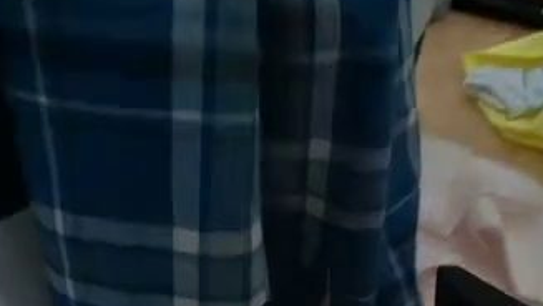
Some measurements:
Which way, and how far, should the hand shift sideways to be centered on the cloth located at 492,217? Tell me briefly.
8.1 centimeters to the right, roughly.
Going 50 centimeters along the direction the fingers point: short of the cloth located at 492,217 still?
No
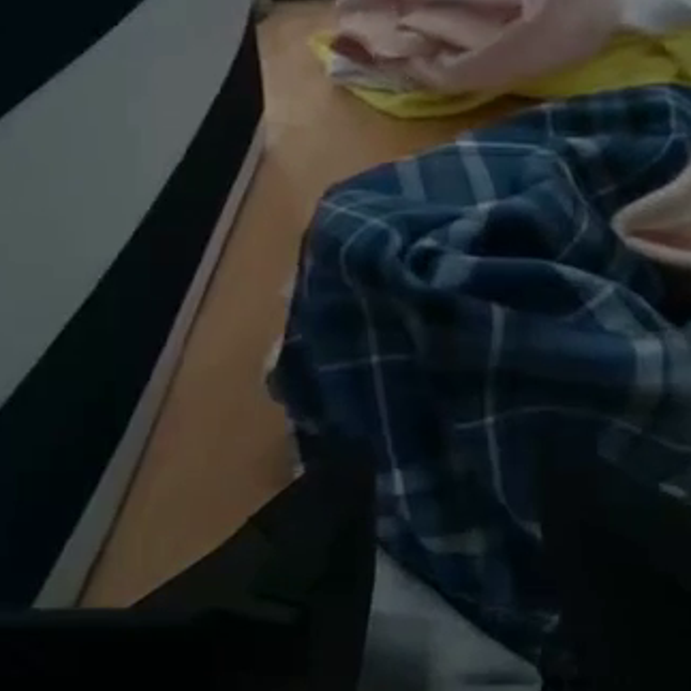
Which way, and how far, should the hand shift sideways to be centered on the pink garment located at 461,22? Tell me briefly.
2.6 centimeters to the right, roughly.
